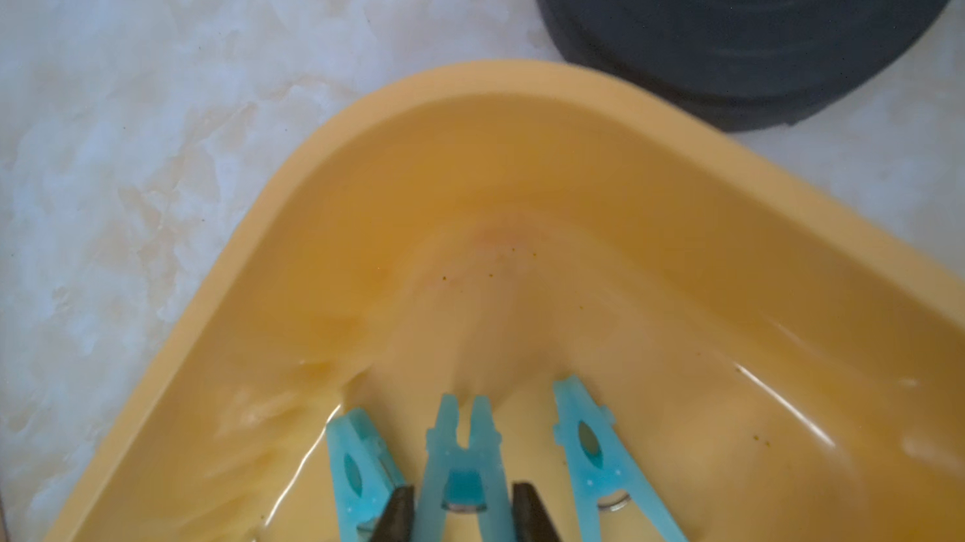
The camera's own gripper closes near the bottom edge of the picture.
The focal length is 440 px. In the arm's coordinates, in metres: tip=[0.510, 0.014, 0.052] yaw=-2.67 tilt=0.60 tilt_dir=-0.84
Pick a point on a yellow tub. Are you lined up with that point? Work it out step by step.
Yellow tub: pixel (512, 228)
Where the gripper would land if lowered straight down: (485, 464)
Error right in the picture ≈ 0.009 m
Error up in the picture ≈ 0.065 m
Picture right, in the arm's axes = (cos(yaw), sin(yaw)) = (cos(-2.67), sin(-2.67)) = (-0.891, -0.454)
Picture up, in the arm's axes = (-sin(yaw), cos(yaw)) = (0.454, -0.891)
Move = error right * picture right + error up * picture up = 0.009 * (-0.891, -0.454) + 0.065 * (0.454, -0.891) = (0.021, -0.062) m
Goal = tip + move = (0.510, 0.014) + (0.021, -0.062) = (0.531, -0.048) m
Length of the move = sqrt(0.021^2 + (-0.062)^2) = 0.065 m
Lined up (within 0.02 m)? 0.065 >= 0.02, so no
